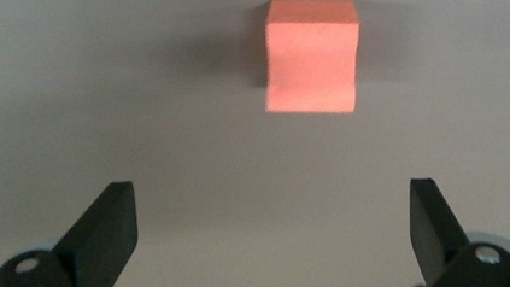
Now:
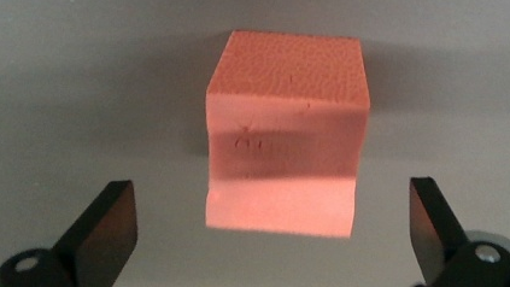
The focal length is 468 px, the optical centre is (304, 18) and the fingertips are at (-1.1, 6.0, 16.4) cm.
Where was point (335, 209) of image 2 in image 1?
[342, 95]
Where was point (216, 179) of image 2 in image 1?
[274, 76]
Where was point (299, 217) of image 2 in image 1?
[321, 100]
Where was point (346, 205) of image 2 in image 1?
[349, 93]
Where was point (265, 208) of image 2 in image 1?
[301, 99]
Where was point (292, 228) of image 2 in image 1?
[318, 108]
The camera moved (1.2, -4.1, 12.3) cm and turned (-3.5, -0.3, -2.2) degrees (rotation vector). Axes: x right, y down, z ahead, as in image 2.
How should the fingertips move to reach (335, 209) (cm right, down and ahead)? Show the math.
In image 1: (342, 95)
Lens distortion: small
Corrected for the turn = (342, 95) rotated by (3.5, 0.3, 2.2) degrees = (342, 67)
Disparity in y = 67 - 209 = -142 px
Pixels from centre = 67 - 18 = 49 px
Depth = (focal length · move down - pixels from centre · move ahead) / disparity = (468 · (-4.1) - 49 · 12.3) / (-142) = (-1918.8 - 602.7) / (-142) = -2521.5 / (-142) = 17.8 cm
Right of the camera = (x - centre x) · depth / focal length = (335 - 304) · 17.8 / 468 = 1.2 cm
Down from the camera = (y - centre y) · depth / focal length = (209 - 18) · 17.8 / 468 = 7.3 cm
Offset = (right, down, depth) - fingertips = (1.2, 7.3, 17.8) - (-1.1, 6.0, 16.4) = (2.3, 1.3, 1.4) cm
Would closing now pinch that exact spot? maybe
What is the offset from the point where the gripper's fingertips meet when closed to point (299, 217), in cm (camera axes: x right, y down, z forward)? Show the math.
In image 1: (321, 100)
Lens distortion: small
Corrected for the turn = (321, 100) rotated by (3.5, 0.3, 2.2) degrees = (321, 71)
Disparity in y = 71 - 217 = -146 px
Pixels from centre = 71 - 18 = 53 px
Depth = (focal length · move down - pixels from centre · move ahead) / disparity = (468 · (-4.1) - 53 · 12.3) / (-146) = (-1918.8 - 651.9) / (-146) = -2570.7 / (-146) = 17.6 cm
Right of the camera = (x - centre x) · depth / focal length = (299 - 304) · 17.6 / 468 = -0.2 cm
Down from the camera = (y - centre y) · depth / focal length = (217 - 18) · 17.6 / 468 = 7.5 cm
Offset = (right, down, depth) - fingertips = (-0.2, 7.5, 17.6) - (-1.1, 6.0, 16.4) = (0.9, 1.5, 1.2) cm
Would closing now pinch that exact spot? maybe
